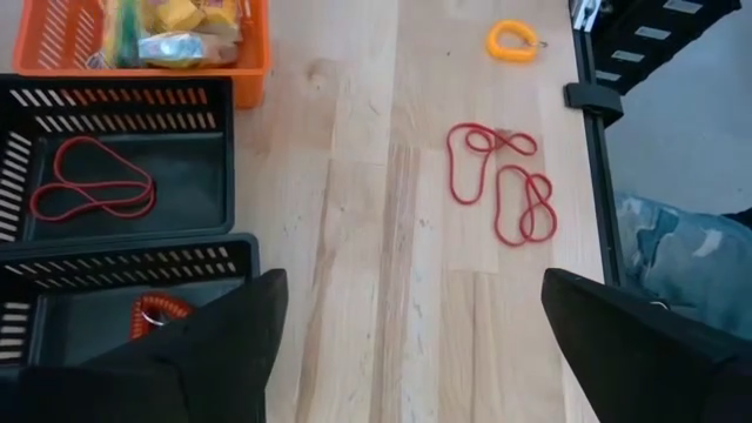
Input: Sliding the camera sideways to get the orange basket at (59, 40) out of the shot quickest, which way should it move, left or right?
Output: Right
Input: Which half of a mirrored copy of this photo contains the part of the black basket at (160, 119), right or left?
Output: Right
